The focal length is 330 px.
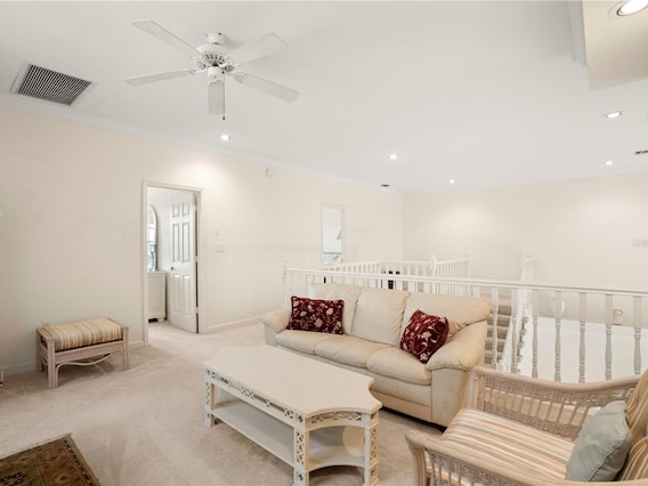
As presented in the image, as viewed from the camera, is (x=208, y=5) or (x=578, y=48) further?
(x=578, y=48)

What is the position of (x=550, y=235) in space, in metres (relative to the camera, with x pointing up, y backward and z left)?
(0.14, -6.87, -4.50)

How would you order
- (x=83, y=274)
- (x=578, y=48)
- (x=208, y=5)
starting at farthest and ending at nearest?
(x=83, y=274)
(x=578, y=48)
(x=208, y=5)

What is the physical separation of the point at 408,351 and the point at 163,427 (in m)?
1.85

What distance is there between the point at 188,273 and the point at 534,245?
6696 millimetres

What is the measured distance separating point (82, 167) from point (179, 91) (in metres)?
1.52

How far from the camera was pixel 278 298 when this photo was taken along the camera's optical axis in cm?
564

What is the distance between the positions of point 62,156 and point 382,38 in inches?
134

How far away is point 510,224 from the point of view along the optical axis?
289 inches

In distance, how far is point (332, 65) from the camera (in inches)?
104

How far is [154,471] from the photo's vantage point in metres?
1.83

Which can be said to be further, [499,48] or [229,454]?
[499,48]

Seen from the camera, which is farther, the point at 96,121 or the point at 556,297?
the point at 96,121

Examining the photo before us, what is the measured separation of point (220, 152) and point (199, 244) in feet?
4.59

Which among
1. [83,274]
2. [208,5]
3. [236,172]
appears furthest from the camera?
[236,172]

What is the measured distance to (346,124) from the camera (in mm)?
3976

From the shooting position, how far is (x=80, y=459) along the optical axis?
1546mm

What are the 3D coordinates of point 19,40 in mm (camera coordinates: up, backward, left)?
(1421, -2230, 2138)

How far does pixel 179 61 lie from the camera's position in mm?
2549

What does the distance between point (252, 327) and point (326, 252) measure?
4.19 meters

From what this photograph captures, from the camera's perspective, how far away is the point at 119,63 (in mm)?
2536

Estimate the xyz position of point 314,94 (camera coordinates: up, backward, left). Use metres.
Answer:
(1.41, -3.14, 0.10)

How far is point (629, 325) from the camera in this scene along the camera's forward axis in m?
5.85
